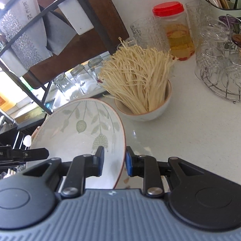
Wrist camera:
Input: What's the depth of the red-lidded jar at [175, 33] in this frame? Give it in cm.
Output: About 32.2 cm.
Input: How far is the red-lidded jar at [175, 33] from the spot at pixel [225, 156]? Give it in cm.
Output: Around 32.5 cm, point to point.
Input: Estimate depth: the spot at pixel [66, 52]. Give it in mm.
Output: It's 398 mm away.
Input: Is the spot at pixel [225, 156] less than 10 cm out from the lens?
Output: no
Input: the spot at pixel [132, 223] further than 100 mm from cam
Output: no
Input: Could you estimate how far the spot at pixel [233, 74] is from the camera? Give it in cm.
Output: 19.6 cm from the camera.
